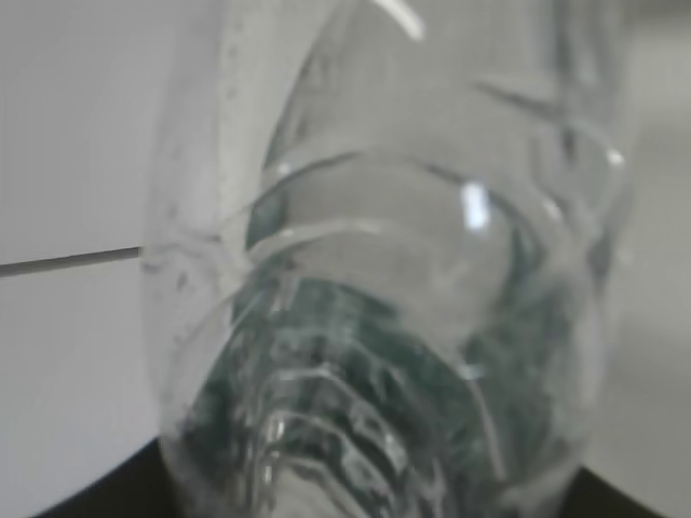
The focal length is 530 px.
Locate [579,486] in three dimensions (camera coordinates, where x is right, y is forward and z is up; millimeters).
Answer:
(32, 74, -34)

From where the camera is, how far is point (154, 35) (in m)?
0.369

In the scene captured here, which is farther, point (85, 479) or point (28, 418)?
point (85, 479)

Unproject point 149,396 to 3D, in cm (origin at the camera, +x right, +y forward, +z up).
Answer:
(-15.0, 40.8, -11.9)

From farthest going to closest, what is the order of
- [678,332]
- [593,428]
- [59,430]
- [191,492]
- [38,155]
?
[59,430]
[38,155]
[593,428]
[678,332]
[191,492]

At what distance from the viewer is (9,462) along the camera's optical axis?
34.6cm

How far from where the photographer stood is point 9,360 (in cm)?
33.6

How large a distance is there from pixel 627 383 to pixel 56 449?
356mm

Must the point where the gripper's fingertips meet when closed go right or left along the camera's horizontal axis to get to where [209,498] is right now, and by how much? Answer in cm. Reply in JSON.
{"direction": "left", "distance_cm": 2.1}

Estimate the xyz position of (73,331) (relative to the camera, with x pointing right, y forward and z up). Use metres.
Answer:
(-0.183, 0.361, -0.061)

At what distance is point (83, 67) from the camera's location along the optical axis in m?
0.342

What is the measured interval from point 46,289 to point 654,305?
1.116 ft

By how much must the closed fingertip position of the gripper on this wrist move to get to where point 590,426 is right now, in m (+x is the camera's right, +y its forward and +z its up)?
(0.101, 0.107, -0.047)

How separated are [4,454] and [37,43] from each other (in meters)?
0.259

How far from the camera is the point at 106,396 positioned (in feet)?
1.260

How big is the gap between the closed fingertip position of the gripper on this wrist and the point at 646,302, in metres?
0.142

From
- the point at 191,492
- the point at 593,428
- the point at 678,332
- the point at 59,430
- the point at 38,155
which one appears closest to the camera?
the point at 191,492

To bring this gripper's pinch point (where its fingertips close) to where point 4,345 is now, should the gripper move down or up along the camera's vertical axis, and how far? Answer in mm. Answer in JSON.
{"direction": "down", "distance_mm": 34}

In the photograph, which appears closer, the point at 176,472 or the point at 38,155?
the point at 176,472

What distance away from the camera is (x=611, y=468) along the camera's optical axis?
223mm

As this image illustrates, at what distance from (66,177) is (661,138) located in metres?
0.329

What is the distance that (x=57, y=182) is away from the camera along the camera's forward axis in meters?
0.339

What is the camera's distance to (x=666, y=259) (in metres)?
0.198

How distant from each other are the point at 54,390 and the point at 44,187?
0.445 feet

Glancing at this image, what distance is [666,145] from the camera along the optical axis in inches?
7.66

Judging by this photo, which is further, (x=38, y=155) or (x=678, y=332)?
(x=38, y=155)

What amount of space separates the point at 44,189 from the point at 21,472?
187 millimetres
